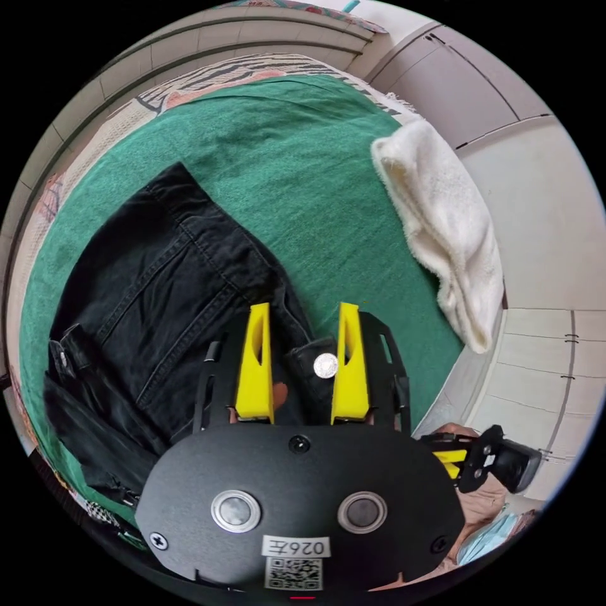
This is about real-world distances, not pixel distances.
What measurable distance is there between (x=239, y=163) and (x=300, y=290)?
0.628 feet

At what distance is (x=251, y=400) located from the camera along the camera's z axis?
0.065m

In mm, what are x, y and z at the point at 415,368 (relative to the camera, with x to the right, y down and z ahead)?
(204, 113, 281)

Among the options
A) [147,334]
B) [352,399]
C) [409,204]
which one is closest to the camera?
[352,399]

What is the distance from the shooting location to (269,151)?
0.625ft

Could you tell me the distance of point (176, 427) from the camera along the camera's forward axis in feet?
0.510

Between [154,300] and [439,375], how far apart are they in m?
0.512

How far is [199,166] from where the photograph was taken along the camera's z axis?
0.525 ft

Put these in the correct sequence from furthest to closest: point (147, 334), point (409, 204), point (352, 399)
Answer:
point (409, 204) > point (147, 334) > point (352, 399)

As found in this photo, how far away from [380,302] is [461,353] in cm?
33.1

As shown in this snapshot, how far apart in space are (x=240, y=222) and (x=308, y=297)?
12.0cm

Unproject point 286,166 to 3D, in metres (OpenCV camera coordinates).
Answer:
(-0.025, -0.194, 0.199)

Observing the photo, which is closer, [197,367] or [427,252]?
[197,367]

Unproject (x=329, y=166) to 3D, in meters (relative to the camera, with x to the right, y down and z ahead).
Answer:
(0.037, -0.216, 0.219)

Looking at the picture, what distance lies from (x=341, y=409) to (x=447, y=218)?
35.8 cm

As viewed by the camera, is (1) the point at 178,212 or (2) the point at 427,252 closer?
(1) the point at 178,212

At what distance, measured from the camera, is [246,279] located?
0.170 m

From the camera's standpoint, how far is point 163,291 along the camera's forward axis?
0.148 meters

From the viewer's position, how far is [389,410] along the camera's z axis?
0.061 meters

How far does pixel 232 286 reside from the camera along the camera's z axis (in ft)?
0.547

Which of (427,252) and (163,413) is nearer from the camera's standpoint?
(163,413)

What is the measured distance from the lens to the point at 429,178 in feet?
0.728

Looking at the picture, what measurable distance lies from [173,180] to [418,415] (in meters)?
0.565
